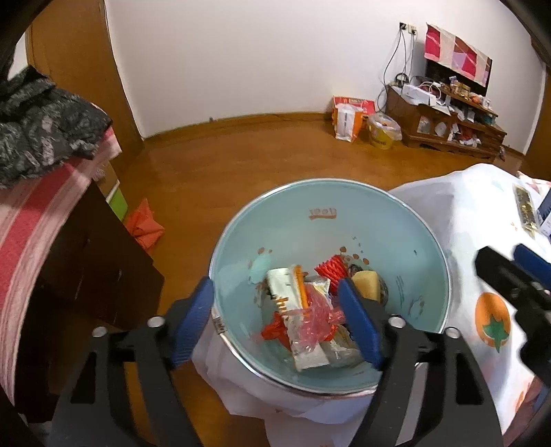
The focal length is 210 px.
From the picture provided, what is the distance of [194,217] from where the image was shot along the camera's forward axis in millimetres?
1064

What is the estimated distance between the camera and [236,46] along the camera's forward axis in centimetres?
118.9

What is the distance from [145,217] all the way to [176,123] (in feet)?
3.90

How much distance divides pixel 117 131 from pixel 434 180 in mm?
2035

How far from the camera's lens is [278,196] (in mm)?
232

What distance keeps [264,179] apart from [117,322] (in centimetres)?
103.0

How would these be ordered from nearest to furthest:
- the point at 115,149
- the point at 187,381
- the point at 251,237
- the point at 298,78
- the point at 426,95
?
the point at 251,237
the point at 115,149
the point at 187,381
the point at 426,95
the point at 298,78

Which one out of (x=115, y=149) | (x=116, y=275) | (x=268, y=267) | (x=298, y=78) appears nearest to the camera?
(x=268, y=267)

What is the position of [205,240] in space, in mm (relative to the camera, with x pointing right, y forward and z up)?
(-333, 965, -67)

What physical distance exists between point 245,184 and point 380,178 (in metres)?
0.82

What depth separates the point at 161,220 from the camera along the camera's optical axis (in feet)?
3.48

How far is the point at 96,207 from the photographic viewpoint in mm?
414

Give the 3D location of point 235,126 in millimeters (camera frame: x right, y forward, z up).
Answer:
(-361, 1730, 899)

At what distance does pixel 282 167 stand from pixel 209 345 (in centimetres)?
112.6

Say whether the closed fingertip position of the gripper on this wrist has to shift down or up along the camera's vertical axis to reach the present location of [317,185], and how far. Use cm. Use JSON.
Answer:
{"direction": "up", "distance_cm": 8.2}

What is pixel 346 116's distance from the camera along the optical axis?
1.29 meters

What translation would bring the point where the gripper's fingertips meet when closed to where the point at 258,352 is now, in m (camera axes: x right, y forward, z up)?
(-0.015, 0.036, -0.078)

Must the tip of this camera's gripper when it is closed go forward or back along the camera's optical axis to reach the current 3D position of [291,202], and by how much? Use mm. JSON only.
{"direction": "forward", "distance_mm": 116}

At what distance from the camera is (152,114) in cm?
157.3

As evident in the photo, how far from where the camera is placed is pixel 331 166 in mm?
1257

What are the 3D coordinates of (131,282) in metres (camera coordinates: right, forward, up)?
(-0.478, 0.567, -0.186)

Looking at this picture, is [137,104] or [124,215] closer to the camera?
[124,215]

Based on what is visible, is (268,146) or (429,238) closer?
(429,238)

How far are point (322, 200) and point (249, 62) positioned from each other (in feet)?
5.48

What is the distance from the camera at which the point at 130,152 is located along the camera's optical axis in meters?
1.51

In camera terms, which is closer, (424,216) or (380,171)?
(424,216)

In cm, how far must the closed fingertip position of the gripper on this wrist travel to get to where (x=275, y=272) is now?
15.4
